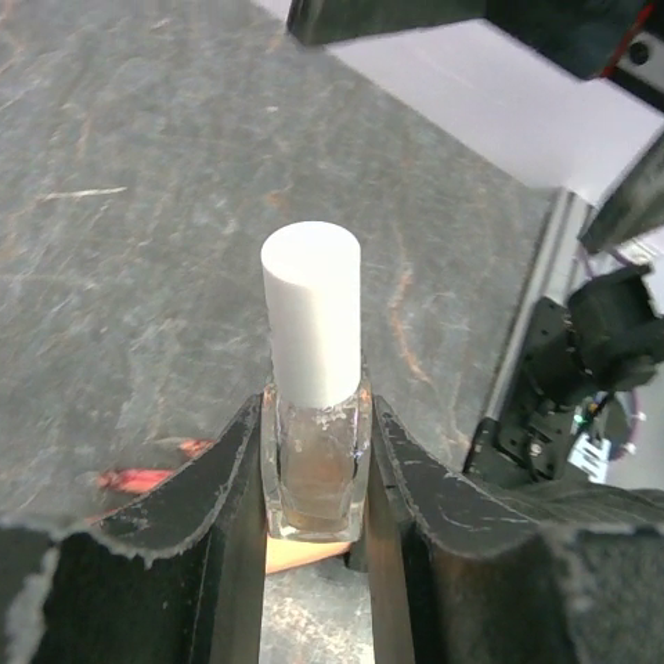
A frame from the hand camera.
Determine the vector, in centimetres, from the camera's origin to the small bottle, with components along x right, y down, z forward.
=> (-0.1, 1.2, 10.7)
